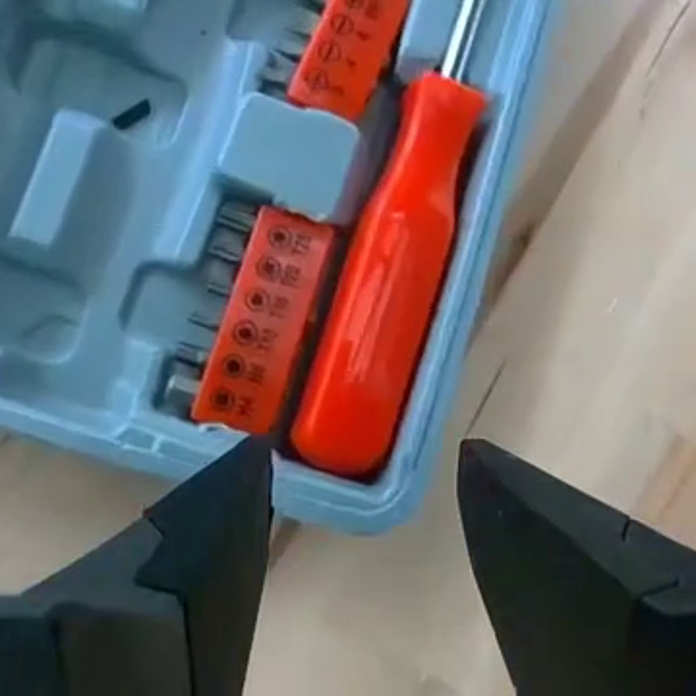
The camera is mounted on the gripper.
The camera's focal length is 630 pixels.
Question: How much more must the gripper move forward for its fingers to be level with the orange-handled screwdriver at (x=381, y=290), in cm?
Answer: Approx. 3.2 centimeters.

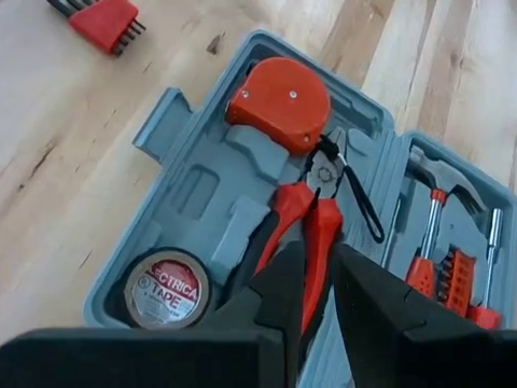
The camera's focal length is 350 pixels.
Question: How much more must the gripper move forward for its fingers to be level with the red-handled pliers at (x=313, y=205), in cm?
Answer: Approx. 10.8 centimeters.

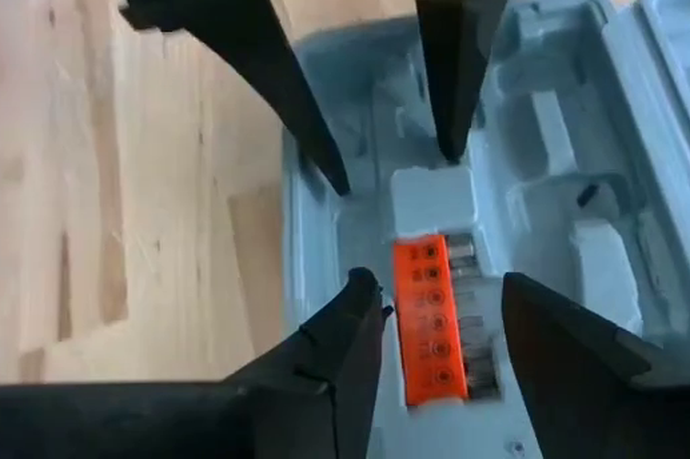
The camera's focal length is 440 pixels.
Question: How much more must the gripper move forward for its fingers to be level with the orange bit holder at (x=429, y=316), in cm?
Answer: Approx. 1.0 centimeters.

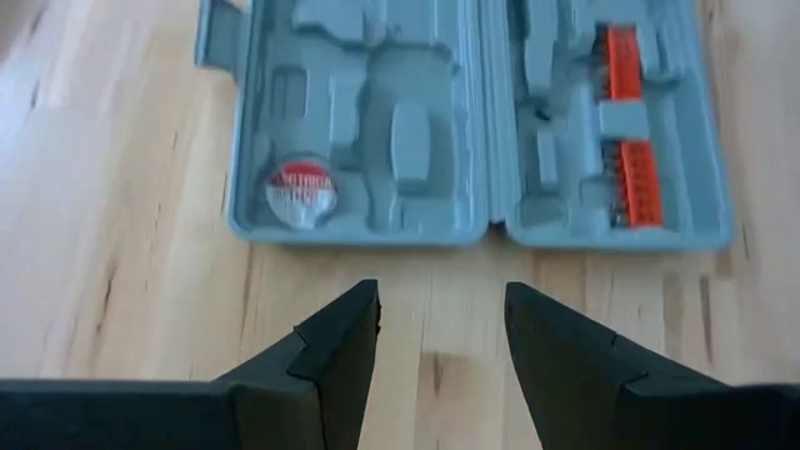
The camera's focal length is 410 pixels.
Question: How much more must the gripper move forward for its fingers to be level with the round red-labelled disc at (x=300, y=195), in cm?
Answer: Approx. 10.4 centimeters.

